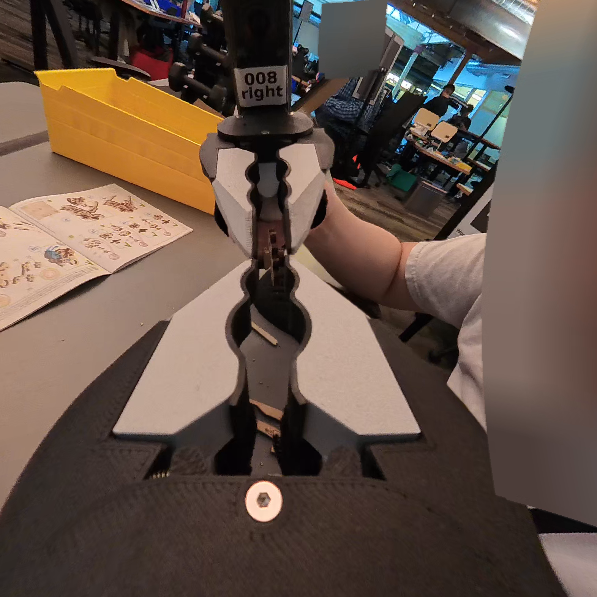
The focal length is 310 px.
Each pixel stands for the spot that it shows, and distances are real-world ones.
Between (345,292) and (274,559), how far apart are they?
428 millimetres

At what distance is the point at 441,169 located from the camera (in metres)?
4.582

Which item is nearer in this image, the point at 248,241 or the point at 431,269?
the point at 248,241

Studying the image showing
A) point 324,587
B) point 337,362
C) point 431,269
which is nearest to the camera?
point 324,587

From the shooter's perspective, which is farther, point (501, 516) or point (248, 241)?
point (248, 241)

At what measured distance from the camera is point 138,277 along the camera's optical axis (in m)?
0.323

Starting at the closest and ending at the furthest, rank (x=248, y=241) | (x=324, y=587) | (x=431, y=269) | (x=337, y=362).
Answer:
(x=324, y=587) < (x=337, y=362) < (x=248, y=241) < (x=431, y=269)

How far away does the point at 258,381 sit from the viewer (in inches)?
11.69

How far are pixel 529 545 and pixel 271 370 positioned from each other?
0.893ft

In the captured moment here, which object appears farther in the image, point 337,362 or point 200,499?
point 337,362

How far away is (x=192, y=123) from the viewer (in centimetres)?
57.1

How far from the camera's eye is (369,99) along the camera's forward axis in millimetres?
1651

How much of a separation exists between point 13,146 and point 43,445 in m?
0.546

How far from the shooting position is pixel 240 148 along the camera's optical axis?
212 mm

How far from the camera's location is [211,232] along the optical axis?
1.494ft

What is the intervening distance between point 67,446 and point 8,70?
365.6cm

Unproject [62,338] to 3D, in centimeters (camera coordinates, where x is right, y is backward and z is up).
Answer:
(-19.5, -23.8, -3.3)

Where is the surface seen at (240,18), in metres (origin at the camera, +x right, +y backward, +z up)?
(-0.037, -0.184, 0.177)

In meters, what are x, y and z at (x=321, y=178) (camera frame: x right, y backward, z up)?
(0.013, -0.184, 0.073)

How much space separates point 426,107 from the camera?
15.900ft

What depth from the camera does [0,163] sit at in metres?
0.355

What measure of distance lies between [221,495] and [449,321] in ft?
1.398

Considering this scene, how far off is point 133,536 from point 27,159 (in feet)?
1.775
